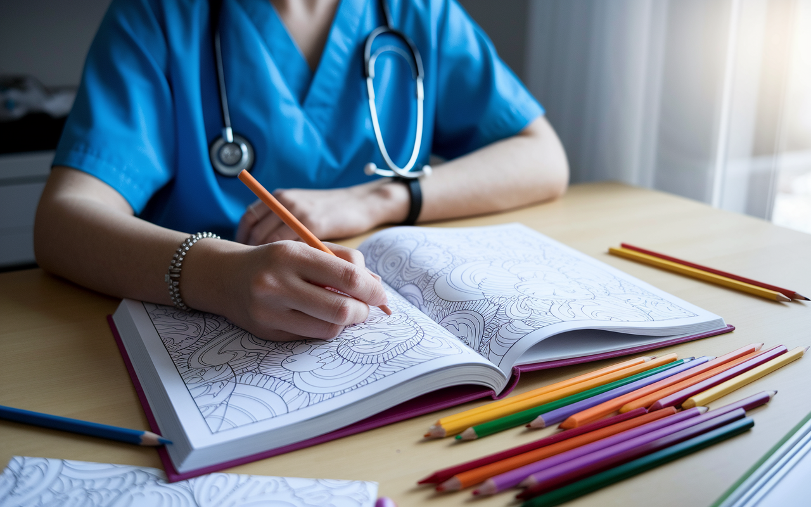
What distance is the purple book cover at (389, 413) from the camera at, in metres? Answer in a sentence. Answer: The purple book cover at (389, 413) sits 0.483 metres from the camera.
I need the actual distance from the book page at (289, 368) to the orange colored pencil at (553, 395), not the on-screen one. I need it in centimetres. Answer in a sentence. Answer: The Euclidean distance from the book page at (289, 368) to the orange colored pencil at (553, 395) measures 16.8 centimetres.
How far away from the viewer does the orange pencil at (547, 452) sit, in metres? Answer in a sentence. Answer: The orange pencil at (547, 452) is at a depth of 0.428 metres.
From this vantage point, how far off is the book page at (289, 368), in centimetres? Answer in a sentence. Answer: Along the camera's viewing axis, the book page at (289, 368) is 50.2 centimetres out.
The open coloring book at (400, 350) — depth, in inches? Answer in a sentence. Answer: The distance from the camera to the open coloring book at (400, 350) is 19.9 inches.
